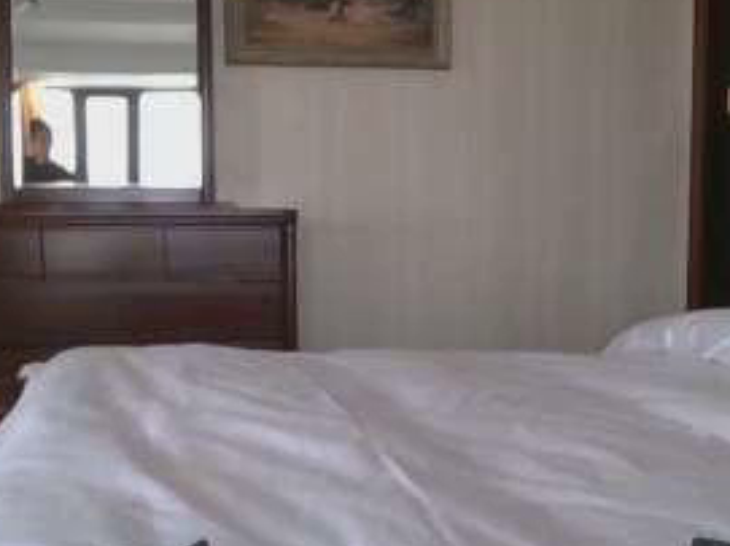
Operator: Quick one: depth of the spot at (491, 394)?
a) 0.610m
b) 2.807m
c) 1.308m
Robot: c) 1.308m
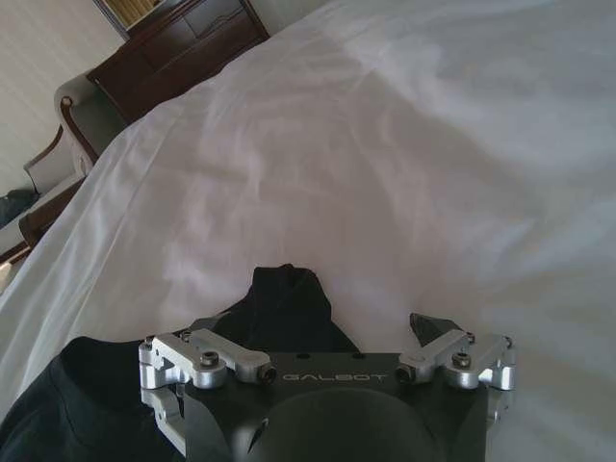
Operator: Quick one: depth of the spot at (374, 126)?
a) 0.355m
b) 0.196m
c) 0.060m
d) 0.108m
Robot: a) 0.355m
